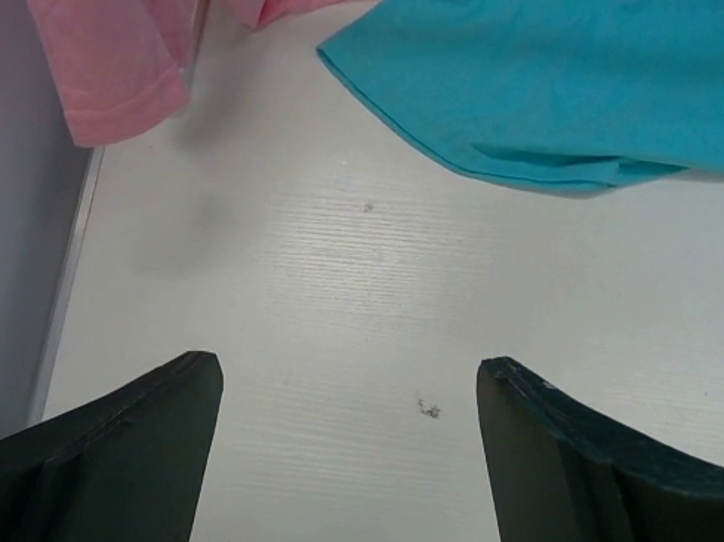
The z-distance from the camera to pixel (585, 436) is 8.7 cm.
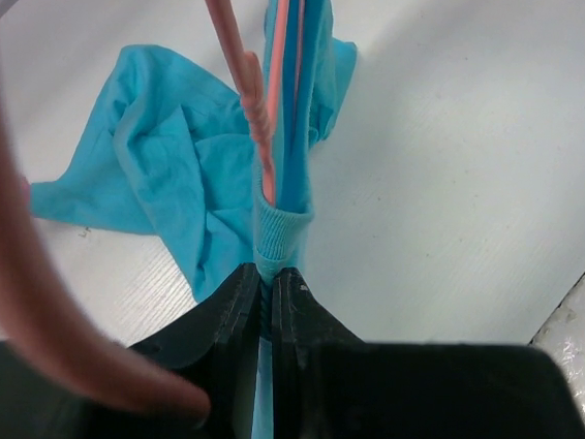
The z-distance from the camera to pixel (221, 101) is 44.7 cm.
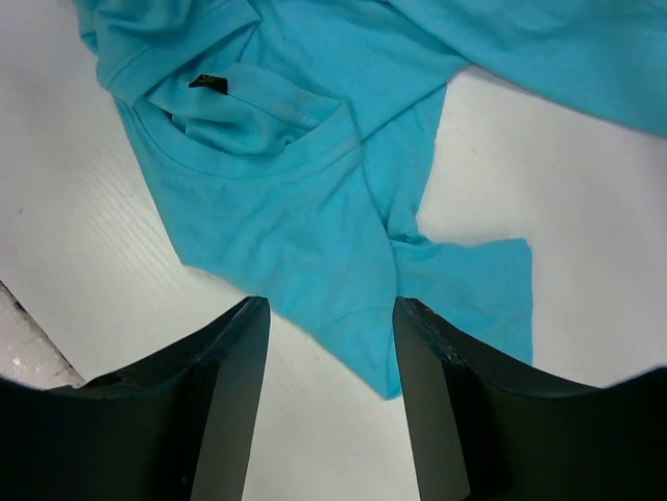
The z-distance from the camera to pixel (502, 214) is 28.3 cm.
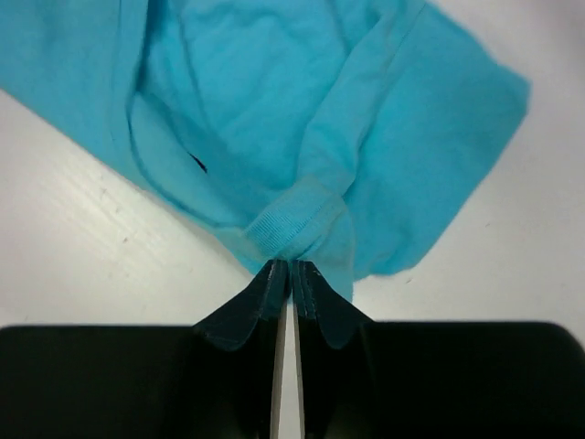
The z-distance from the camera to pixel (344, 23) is 23.4 cm.
